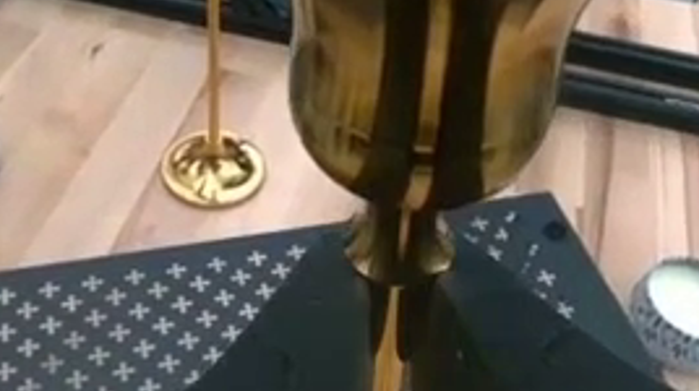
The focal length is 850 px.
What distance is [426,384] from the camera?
0.302ft

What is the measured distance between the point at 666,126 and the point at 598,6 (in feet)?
0.484

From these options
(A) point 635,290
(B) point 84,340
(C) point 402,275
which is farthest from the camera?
(A) point 635,290

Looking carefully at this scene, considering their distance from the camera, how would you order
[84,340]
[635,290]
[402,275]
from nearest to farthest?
[402,275], [84,340], [635,290]

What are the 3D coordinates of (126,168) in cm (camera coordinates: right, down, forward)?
(-14.7, -1.8, 54.8)

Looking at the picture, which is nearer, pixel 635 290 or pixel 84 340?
pixel 84 340

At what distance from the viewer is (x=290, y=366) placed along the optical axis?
0.067 meters

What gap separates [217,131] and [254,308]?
0.226 metres

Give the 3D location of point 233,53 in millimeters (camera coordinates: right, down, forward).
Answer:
(-90, -110, 641)

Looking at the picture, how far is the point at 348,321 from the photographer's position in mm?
76

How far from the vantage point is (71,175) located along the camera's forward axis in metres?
0.539

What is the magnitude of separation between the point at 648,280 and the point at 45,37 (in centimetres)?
45.7

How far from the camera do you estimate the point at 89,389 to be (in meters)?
0.294

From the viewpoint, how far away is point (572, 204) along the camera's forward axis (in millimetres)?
570

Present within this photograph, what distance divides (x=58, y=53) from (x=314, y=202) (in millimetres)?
237

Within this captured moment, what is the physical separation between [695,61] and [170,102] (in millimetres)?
406

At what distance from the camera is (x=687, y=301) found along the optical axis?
484mm

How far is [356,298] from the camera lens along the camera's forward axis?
0.081 m

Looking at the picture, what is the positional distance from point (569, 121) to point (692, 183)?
3.67 inches

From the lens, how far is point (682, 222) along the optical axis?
0.570 meters

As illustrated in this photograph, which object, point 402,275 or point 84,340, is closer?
point 402,275

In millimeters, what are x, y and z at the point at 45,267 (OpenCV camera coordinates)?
(-118, 27, 324)
